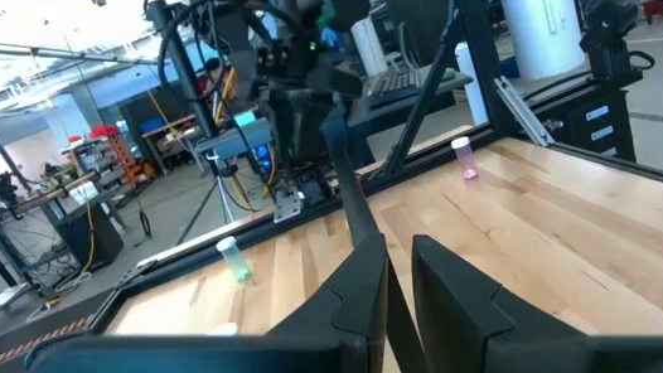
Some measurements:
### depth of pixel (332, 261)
about 53.9 centimetres

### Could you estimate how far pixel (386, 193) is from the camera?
about 67.9 centimetres

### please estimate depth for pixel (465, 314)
about 6.2 centimetres

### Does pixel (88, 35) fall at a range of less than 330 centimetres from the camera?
no

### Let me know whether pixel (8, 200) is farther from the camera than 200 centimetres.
yes

